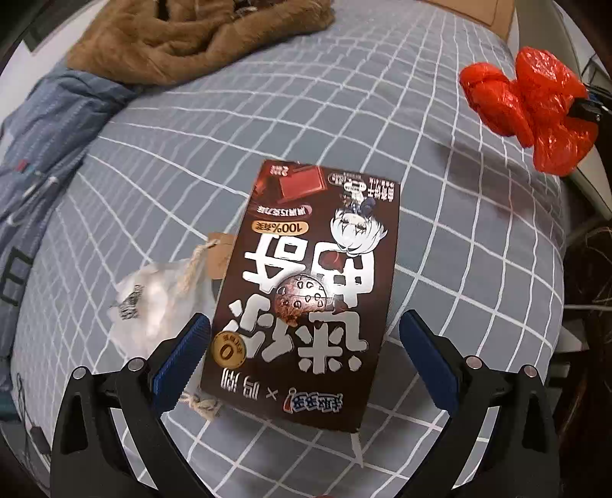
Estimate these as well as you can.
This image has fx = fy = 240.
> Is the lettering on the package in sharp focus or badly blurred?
Fairly sharp focus
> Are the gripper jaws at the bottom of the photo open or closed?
Open
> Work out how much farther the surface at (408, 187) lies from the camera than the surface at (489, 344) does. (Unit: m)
0.057 m
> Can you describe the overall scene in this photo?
A dark brown package with large white Chinese characters lies on a grey cloth with a white grid pattern, between the two jaws of a gripper. A clear plastic bag sits partly behind it, and a shiny red wrapped item is held by another gripper on the right. Fuzzy brown fabric and blue-grey clothing lie along the upper left.
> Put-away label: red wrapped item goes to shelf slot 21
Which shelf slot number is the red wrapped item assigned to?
The red wrapped item is assigned to shelf slot 21.
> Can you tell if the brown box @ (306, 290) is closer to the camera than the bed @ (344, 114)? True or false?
true
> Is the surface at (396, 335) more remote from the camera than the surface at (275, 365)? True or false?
true
